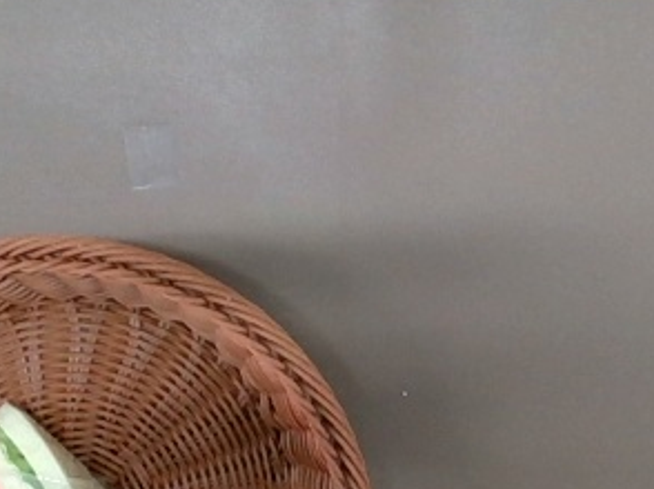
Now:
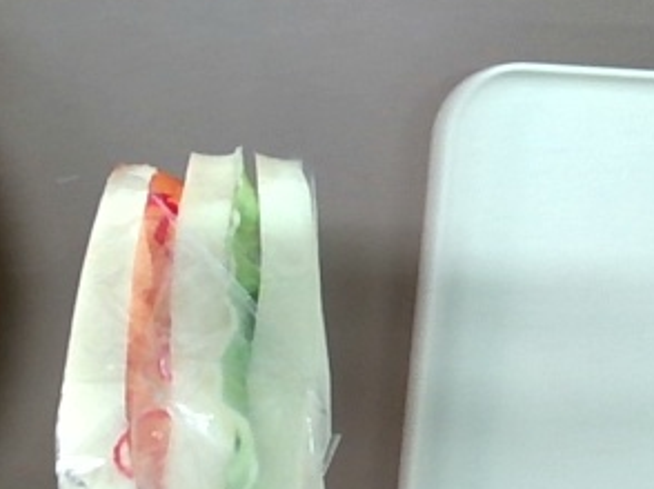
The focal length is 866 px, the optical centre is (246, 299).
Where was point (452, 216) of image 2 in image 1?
out of view
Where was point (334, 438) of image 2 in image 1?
out of view
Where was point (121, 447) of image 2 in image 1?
out of view
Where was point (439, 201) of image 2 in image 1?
out of view
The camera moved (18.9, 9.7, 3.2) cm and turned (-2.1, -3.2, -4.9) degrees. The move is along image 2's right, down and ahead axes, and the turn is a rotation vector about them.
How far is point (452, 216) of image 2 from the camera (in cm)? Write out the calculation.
Same point in image 1: out of view, so can't triangulate
Depth by eye: about 39.6 cm
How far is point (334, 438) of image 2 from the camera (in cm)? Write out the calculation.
Same point in image 1: out of view, so can't triangulate
Depth by eye: about 42.6 cm
